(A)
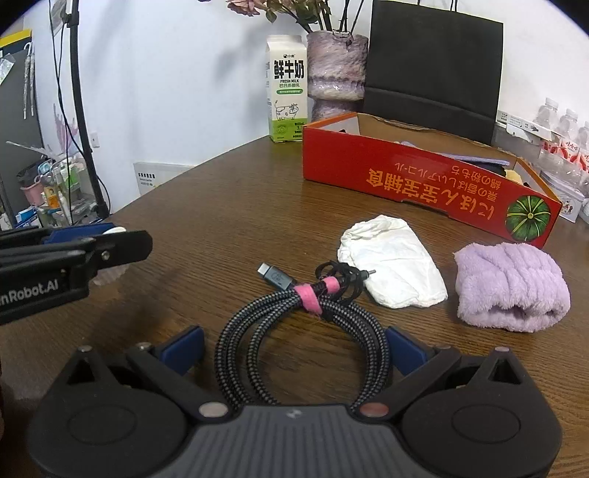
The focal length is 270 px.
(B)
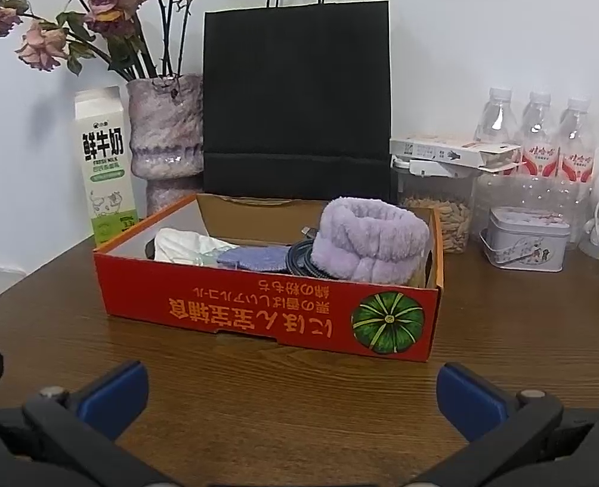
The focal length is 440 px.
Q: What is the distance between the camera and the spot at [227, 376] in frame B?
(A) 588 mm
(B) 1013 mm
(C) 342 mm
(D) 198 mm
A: (C)
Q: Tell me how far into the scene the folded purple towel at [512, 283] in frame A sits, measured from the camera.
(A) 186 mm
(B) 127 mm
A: (B)
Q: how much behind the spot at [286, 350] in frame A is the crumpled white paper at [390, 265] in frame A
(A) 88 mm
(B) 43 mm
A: (B)
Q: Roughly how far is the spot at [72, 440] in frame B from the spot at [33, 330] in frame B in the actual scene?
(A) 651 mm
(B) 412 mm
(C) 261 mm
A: (B)
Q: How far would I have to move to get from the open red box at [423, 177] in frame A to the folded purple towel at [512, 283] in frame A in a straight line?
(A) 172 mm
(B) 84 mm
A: (A)
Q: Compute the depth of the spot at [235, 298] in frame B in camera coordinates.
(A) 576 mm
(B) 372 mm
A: (B)
